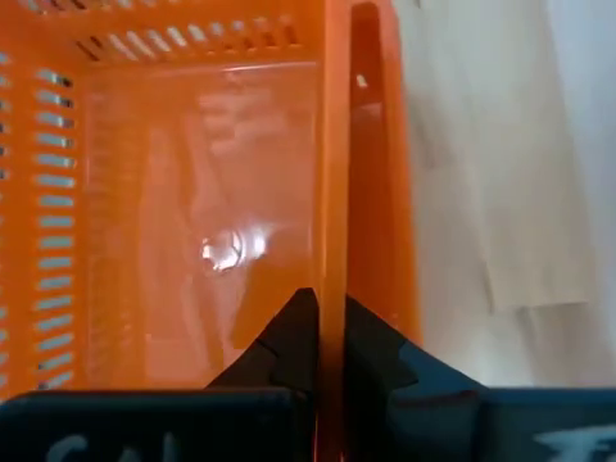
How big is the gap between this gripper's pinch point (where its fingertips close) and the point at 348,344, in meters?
0.033

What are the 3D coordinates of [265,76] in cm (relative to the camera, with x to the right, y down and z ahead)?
(-1.7, -6.1, 16.2)

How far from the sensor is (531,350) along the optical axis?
170 millimetres

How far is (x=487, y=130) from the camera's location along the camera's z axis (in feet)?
0.570

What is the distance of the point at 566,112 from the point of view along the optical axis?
16.4 centimetres

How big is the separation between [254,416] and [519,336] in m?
0.165

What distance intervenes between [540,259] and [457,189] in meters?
0.042

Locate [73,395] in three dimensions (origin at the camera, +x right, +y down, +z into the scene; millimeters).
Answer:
(-20, 14, 34)

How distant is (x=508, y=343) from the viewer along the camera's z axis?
173 mm

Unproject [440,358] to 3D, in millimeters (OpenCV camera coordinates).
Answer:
(57, 55, 183)

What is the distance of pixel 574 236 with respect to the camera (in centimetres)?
16.4

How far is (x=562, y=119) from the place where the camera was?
0.540 feet

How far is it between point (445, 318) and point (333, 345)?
116 millimetres

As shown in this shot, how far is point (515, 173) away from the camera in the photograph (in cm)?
17.1

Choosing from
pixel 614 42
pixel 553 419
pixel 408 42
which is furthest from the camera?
pixel 408 42

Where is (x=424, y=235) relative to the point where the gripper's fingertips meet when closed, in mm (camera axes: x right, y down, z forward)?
(48, -18, 74)

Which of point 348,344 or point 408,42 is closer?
point 348,344

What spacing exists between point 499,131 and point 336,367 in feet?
0.437

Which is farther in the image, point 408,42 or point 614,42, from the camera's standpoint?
point 408,42

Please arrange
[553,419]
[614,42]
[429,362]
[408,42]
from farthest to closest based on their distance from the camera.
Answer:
[408,42] > [614,42] > [429,362] > [553,419]

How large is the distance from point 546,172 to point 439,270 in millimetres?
55

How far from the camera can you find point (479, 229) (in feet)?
0.577

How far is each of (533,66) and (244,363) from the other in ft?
0.540

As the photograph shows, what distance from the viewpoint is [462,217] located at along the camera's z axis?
178 millimetres

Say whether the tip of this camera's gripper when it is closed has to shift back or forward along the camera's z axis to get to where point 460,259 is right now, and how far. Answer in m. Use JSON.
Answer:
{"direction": "forward", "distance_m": 0.069}

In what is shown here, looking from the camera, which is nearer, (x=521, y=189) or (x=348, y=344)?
(x=348, y=344)

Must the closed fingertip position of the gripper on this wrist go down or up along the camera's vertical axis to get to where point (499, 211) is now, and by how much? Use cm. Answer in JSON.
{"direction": "up", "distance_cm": 2.8}
